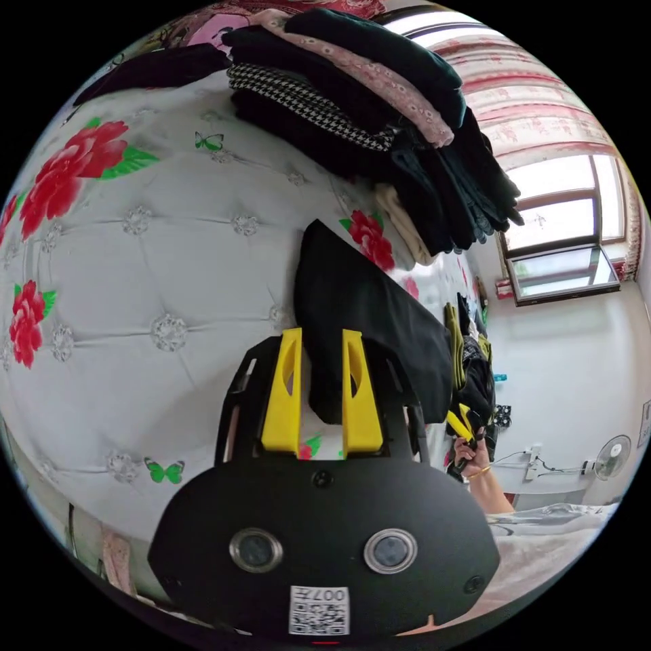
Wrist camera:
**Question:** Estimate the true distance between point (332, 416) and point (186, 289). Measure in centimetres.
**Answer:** 26.1 cm

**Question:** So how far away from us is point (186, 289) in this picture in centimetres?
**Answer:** 18.3 cm

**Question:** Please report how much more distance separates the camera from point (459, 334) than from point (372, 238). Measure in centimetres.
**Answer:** 27.6 cm

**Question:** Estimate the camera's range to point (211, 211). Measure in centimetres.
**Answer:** 20.3 cm

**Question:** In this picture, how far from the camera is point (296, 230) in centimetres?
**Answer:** 29.5 cm

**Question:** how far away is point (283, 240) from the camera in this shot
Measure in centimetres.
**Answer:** 27.6 cm

